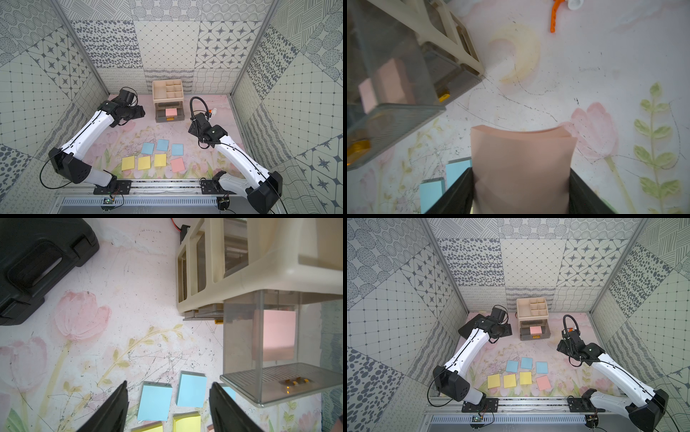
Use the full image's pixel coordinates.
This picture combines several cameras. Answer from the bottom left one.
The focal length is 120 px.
Horizontal and vertical move so the jaws point at the flat black case at pixel column 37, row 260?
1. right: 247mm and down: 83mm
2. left: 247mm and down: 83mm
3. right: 247mm and up: 83mm
4. left: 247mm and up: 83mm
4.
How much more forward travel do the fingers need to be level with the flat black case at pixel column 37, row 260?
1. 94mm
2. 187mm
2.
